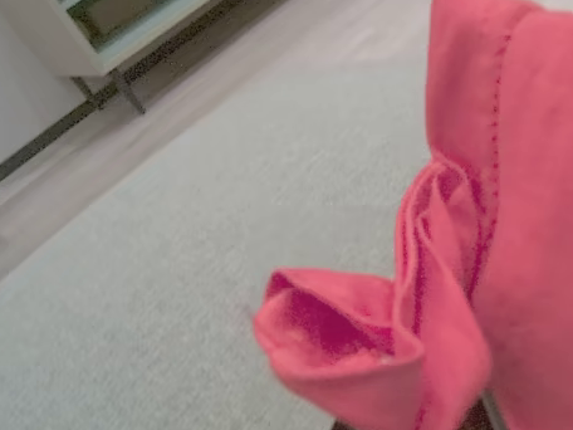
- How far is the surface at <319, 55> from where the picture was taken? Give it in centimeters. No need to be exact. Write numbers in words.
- One hundred sixty-three centimetres
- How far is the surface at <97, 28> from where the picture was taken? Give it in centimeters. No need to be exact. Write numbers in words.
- Two hundred centimetres
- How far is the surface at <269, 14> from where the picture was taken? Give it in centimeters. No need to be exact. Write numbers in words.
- Two hundred fourteen centimetres
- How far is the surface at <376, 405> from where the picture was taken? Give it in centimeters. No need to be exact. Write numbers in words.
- Eight centimetres
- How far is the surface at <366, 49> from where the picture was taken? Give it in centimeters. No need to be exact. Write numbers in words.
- One hundred fifty-two centimetres
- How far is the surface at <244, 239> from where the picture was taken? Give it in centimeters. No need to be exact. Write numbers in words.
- Thirty centimetres
